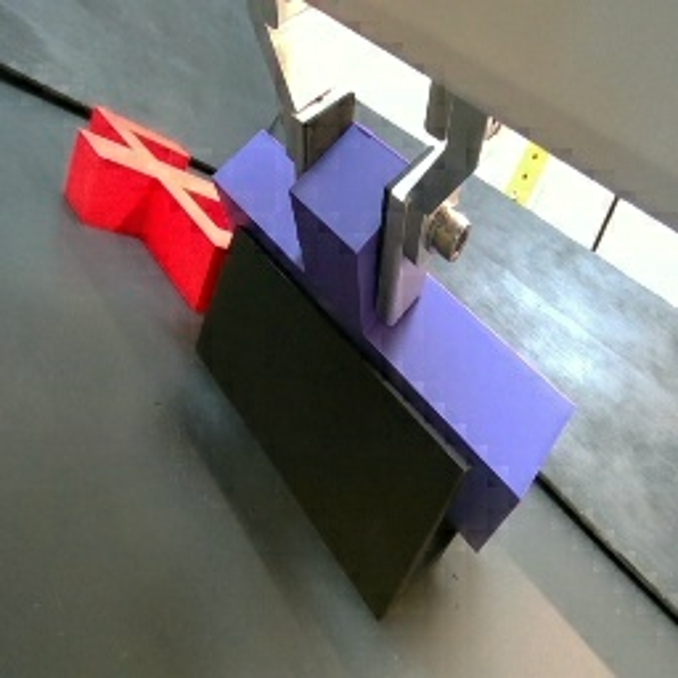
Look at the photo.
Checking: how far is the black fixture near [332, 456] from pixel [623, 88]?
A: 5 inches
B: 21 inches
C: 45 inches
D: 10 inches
A
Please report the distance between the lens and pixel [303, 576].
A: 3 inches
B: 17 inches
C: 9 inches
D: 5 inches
D
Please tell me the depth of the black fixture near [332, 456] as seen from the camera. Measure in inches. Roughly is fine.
6 inches
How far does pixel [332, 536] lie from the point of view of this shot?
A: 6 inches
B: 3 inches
A
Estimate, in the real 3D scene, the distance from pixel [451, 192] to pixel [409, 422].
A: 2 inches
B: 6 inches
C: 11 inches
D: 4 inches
A
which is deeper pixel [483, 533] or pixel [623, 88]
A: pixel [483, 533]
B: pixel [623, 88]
A
